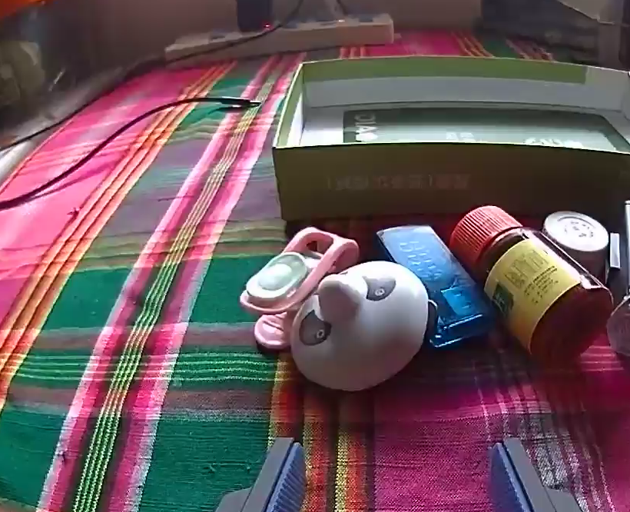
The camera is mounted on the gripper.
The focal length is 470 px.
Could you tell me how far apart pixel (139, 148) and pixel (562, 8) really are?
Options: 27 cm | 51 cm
51 cm
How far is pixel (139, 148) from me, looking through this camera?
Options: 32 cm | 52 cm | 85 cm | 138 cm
32 cm
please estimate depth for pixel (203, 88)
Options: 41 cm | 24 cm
41 cm
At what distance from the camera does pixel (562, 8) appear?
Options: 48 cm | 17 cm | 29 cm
48 cm
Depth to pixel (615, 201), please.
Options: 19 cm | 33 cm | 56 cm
19 cm
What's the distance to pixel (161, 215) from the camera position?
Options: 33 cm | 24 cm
24 cm
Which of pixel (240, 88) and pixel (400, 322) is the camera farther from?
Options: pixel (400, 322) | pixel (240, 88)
pixel (240, 88)
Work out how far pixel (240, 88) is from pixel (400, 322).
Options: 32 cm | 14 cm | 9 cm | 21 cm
32 cm
